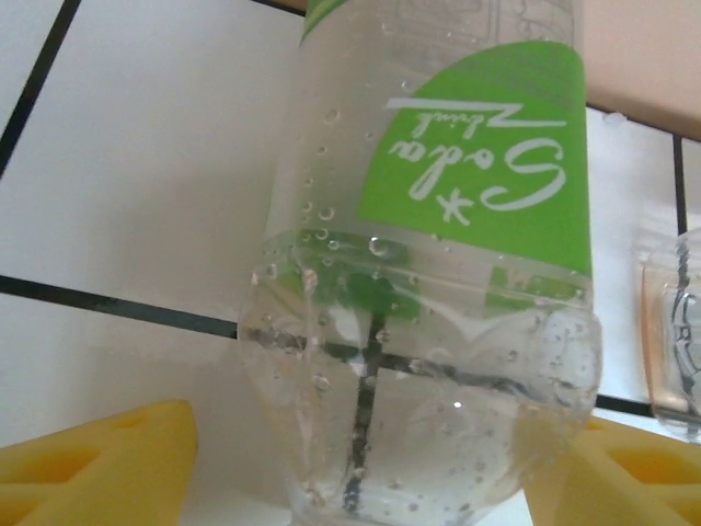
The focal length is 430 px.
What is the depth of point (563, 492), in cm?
7.3
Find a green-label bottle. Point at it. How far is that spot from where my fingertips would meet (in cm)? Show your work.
Where the fingertips would meet: pixel (354, 423), depth ≈ 9.4 cm
Green-label bottle: pixel (438, 275), depth ≈ 5.8 cm
Ahead = object depth − fingertip depth = 5.8 − 9.4 = -3.6 cm
Right of the fingertips ≈ 1.1 cm
Down from the fingertips ≈ -3.3 cm
Total distance = √(ahead² + right² + down²) = √((-3.6)² + 1.1² + (-3.3)²) = 5.0 cm
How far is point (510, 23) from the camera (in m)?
0.070
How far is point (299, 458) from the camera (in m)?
0.064
